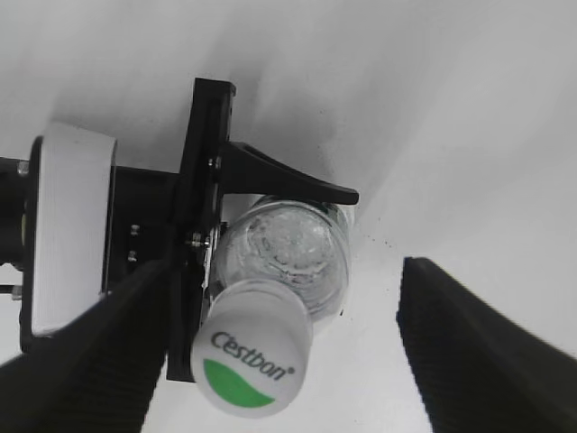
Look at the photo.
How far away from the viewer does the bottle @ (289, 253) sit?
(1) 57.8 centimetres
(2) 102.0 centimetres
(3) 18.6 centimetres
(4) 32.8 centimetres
3
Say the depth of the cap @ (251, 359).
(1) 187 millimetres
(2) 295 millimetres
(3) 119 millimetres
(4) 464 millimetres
3
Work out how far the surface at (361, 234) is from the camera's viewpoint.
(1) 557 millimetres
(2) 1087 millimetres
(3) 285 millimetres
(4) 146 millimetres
3
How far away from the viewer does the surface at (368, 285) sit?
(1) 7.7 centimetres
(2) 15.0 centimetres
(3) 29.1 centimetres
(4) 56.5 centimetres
3
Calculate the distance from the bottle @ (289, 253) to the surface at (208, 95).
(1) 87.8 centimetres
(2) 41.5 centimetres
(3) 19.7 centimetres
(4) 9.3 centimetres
4
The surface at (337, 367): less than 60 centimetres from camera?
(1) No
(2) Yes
2
